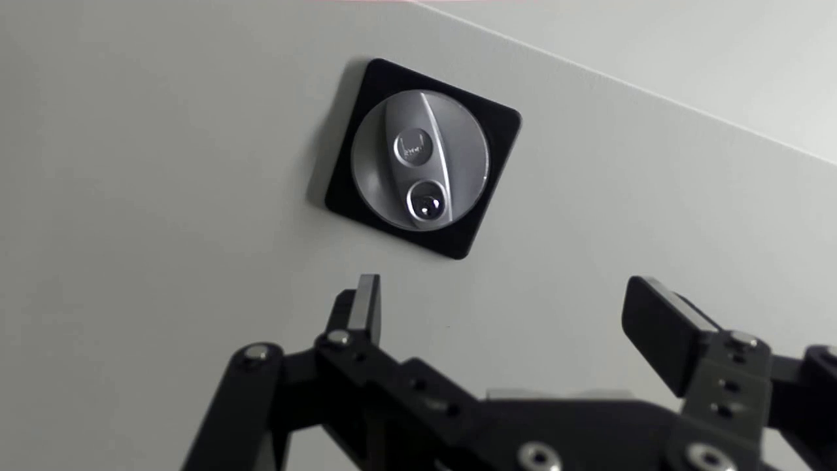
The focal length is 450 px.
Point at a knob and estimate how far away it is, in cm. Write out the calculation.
Location: (419, 160)
Endpoints: (370, 111), (469, 210)
Span in the image = √((469 - 370)² + (210 - 111)²) = 140 px
Physical span ≈ 8.3 cm
Depth = focal length × physical span / span in the image = 450 × 8.3 / 140 = 26.7 cm
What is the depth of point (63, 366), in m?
0.311
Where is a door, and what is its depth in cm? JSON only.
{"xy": [184, 184], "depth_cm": 28.3}
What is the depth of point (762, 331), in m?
0.273
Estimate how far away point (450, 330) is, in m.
0.291
